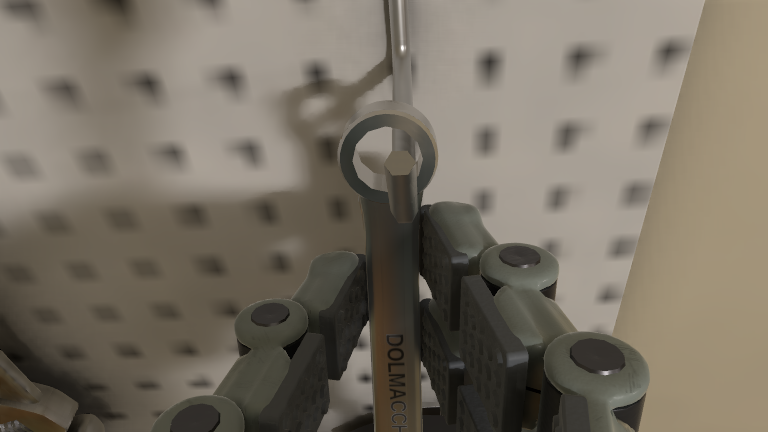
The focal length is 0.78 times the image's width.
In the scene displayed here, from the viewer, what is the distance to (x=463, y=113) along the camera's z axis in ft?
0.606

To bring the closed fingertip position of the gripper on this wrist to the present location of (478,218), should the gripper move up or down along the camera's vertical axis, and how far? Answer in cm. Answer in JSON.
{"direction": "up", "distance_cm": 2.0}

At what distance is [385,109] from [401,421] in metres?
0.088

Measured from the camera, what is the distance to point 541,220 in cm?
21.3

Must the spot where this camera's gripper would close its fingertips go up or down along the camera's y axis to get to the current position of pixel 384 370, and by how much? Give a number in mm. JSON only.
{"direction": "down", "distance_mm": 20}

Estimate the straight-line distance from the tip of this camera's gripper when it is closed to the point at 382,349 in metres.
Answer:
0.017

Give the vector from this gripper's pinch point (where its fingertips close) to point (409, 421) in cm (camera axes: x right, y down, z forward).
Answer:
(0.5, 3.6, 2.0)

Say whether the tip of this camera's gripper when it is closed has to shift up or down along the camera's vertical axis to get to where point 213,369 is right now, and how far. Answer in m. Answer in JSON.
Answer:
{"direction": "down", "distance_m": 0.049}

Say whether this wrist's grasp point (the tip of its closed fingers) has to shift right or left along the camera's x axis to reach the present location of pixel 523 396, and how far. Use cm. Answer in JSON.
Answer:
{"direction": "right", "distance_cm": 2.0}

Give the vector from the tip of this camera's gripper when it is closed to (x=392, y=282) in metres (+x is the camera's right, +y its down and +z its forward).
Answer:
(0.000, -0.004, 0.001)

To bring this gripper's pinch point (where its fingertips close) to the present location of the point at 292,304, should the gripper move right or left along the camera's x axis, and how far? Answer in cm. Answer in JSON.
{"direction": "left", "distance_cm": 2.2}

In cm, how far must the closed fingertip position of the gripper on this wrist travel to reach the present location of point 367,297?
0.8

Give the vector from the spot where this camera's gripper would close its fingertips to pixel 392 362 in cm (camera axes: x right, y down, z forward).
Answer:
(0.0, 1.7, 1.1)

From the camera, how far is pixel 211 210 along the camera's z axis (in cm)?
21.1

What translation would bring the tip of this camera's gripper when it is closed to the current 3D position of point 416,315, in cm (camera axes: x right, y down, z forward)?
(0.6, 0.4, 0.5)

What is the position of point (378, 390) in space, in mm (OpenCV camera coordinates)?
(-1, 46, 161)

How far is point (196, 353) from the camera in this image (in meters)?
0.266

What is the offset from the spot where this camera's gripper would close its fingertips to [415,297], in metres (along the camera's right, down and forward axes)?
(0.005, 0.000, 0.003)
